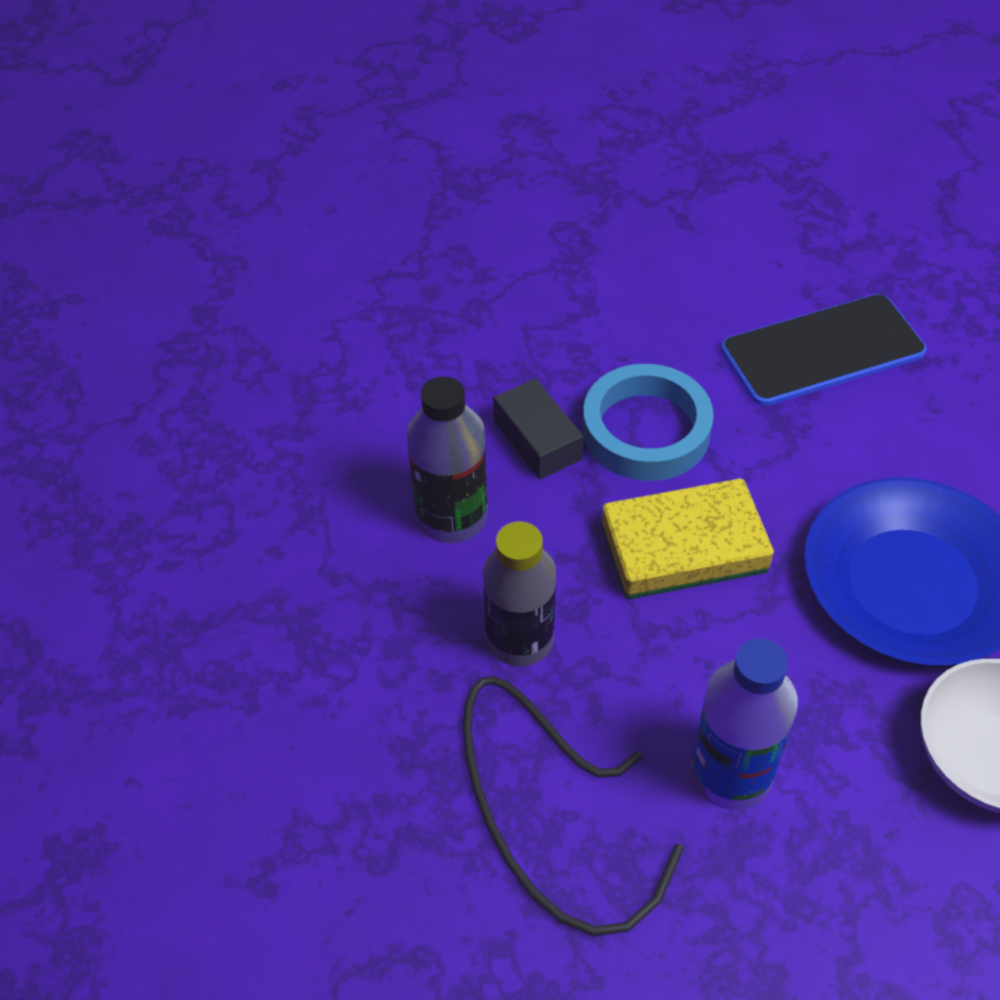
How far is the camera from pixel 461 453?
93.3 cm

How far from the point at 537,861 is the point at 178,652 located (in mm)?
298

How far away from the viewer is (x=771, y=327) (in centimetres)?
113.0

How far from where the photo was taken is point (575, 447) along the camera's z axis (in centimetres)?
103.9

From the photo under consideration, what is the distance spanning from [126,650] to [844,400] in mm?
593

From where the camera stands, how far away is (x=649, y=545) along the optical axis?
0.97 meters

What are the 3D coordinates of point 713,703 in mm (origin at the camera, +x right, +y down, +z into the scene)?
(128, 122, 807)

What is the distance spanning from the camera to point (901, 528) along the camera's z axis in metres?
1.01

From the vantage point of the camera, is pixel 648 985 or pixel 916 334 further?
pixel 916 334

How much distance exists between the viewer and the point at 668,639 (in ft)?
3.14

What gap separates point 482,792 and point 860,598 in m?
0.31

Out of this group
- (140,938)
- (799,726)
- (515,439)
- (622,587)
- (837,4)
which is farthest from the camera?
(837,4)

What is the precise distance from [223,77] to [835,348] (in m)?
0.68

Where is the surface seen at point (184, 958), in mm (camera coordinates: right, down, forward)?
(-194, 282, 825)

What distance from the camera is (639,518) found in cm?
98.9

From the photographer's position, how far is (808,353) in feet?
3.65

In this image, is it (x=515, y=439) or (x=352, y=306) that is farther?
(x=352, y=306)
